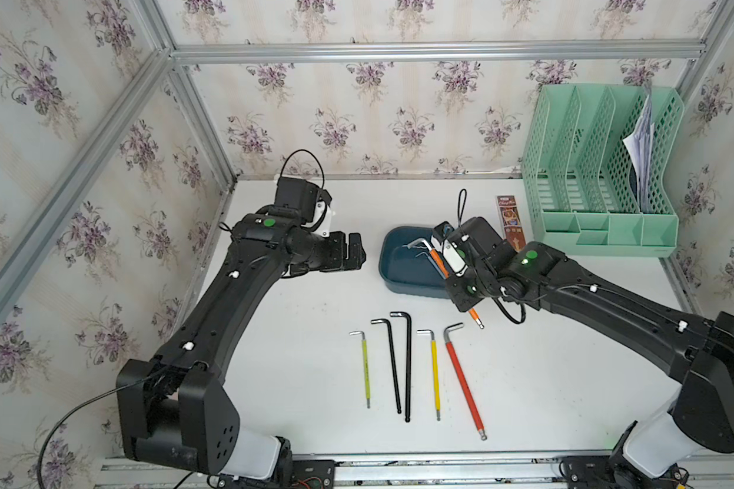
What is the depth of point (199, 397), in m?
0.404
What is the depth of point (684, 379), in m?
0.454
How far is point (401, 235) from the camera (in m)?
1.032
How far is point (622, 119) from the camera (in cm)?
113.3
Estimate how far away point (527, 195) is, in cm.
119.6
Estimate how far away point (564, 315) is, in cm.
54.9
